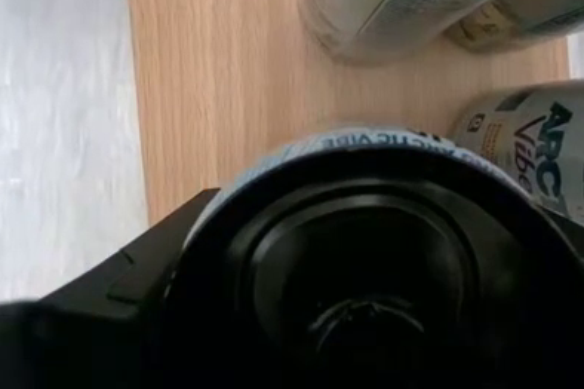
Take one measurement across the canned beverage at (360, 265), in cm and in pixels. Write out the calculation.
Physical span: about 6.0 cm
Edges: (178, 265), (581, 265)
Span in the image = 581 - 178 = 403 px
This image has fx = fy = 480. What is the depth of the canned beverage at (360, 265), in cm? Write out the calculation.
Depth = focal length * physical span / span in the image = 480 * 6.0 / 403 = 7.1 cm
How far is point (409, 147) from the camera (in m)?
0.069
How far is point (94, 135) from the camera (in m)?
0.255
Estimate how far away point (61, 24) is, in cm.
25.3
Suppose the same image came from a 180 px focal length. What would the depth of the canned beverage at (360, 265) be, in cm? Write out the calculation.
Depth = focal length * physical span / span in the image = 180 * 6.0 / 403 = 2.7 cm
